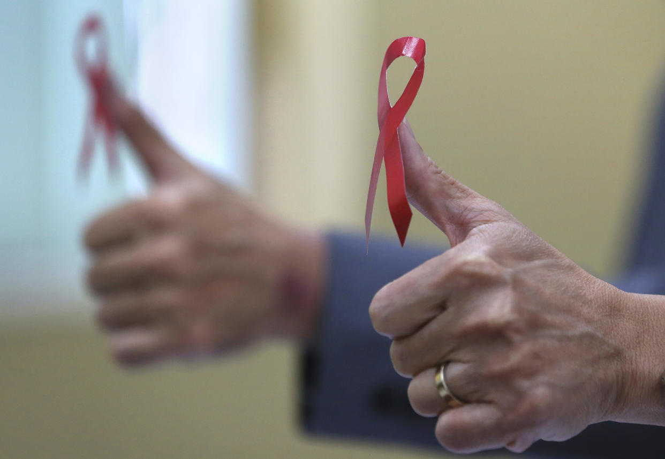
[request] Need depth of the spot at pixel (433, 319) from the camera.
[reply] 47.9 centimetres
[request] Would you say the gold wedding ring sits under 70 centimetres away from the camera?
[reply] yes
[request] does the spot at pixel (549, 26) sit closer to the lens than the red awareness ribbon @ (391, 136) does
[reply] no
[request] Measure how far the red awareness ribbon @ (391, 136) and the gold wedding ring @ (445, 388) are from each other.
[reply] 11.5 centimetres
